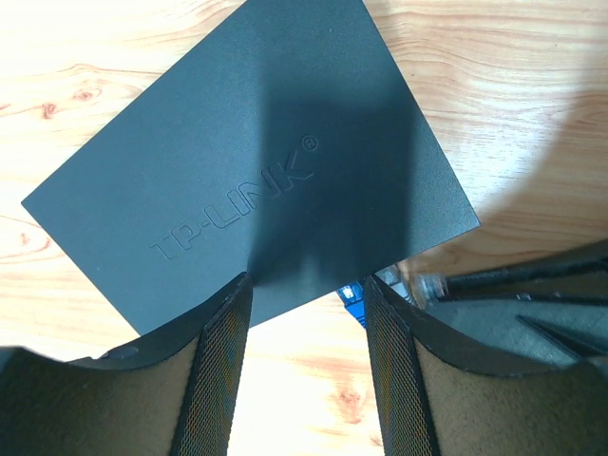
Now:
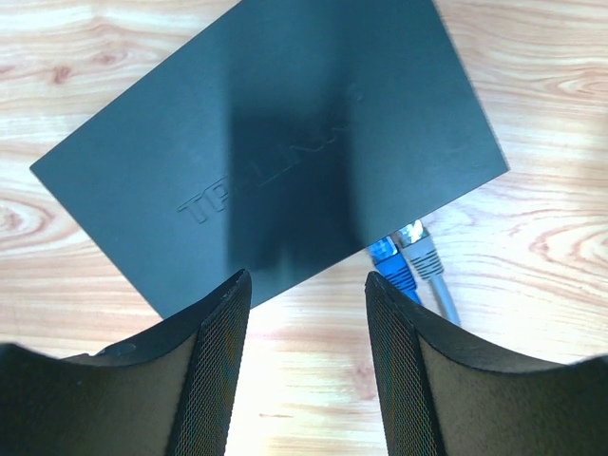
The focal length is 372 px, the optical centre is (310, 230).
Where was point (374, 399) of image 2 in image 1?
[359, 422]
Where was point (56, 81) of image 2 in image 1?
[45, 116]
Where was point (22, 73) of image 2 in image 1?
[17, 110]
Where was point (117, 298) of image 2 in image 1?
[115, 311]
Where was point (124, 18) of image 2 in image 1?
[97, 57]
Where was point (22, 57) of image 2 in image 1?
[15, 96]
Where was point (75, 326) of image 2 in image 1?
[83, 332]
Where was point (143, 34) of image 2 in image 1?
[115, 72]
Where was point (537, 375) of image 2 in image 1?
on the gripper
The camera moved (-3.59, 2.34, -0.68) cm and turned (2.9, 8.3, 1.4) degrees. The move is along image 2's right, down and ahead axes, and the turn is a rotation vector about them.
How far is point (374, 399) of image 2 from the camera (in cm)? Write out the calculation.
Match in image 1: (359, 422)
Lens distortion: small
With the camera's turn undone = (359, 422) rotated by (-2.9, -8.3, -1.4) degrees = (310, 444)
Disparity in x = 310 - 374 = -64 px
Pixels from centre = 310 - 310 = 0 px
Depth = (focal length * move right - pixels from centre * move ahead) / disparity = (372 * (-3.59) - 0 * (-0.68)) / (-64) = (-1335.48 - 0) / (-64) = -1335.48 / (-64) = 20.9 cm
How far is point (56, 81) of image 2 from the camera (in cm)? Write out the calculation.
Match in image 1: (45, 116)
Lens distortion: small
With the camera's turn undone = (45, 116) rotated by (-2.9, -8.3, -1.4) degrees = (-44, 131)
Disparity in x = -44 - 56 = -100 px
Pixels from centre = -44 - 310 = -354 px
Depth = (focal length * move right - pixels from centre * move ahead) / disparity = (372 * (-3.59) - (-354) * (-0.68)) / (-100) = (-1335.48 - 240.72) / (-100) = -1576.2 / (-100) = 15.8 cm
